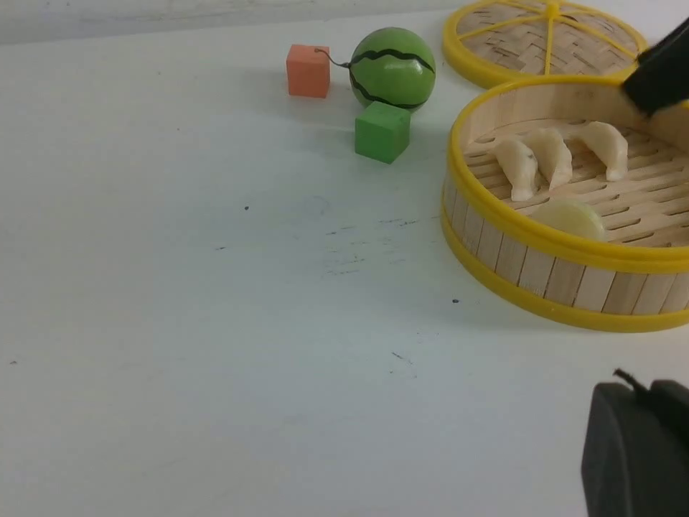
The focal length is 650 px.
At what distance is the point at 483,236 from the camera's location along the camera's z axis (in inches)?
16.38

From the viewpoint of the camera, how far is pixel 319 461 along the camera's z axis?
339 mm

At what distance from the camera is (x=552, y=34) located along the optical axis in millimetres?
643

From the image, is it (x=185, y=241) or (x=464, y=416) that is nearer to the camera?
(x=464, y=416)

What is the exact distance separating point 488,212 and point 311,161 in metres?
0.192

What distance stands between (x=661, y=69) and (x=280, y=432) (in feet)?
0.921

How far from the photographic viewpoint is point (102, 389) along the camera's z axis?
37.5cm

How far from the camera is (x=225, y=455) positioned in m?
0.343

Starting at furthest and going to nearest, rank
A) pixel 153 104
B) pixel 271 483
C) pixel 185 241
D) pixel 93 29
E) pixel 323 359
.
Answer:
pixel 93 29
pixel 153 104
pixel 185 241
pixel 323 359
pixel 271 483

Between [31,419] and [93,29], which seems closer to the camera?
[31,419]

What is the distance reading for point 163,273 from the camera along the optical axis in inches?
17.57

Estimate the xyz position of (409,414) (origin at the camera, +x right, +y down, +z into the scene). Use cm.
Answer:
(3.6, 8.7, 35.9)

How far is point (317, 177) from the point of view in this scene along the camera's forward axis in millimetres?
529

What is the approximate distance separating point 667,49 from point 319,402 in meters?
0.268

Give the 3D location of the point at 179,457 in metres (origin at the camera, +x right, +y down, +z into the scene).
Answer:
(-0.086, 0.103, 0.343)

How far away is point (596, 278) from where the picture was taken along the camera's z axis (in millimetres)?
378

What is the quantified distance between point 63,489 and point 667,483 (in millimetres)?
319

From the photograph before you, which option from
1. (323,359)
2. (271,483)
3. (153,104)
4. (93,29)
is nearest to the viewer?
(271,483)

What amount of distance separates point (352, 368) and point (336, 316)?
4.3 centimetres

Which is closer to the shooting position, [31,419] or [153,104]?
[31,419]

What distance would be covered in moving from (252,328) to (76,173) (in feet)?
0.743

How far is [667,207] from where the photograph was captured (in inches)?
17.71

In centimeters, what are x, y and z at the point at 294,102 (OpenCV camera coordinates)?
(-4.7, -14.7, 61.6)
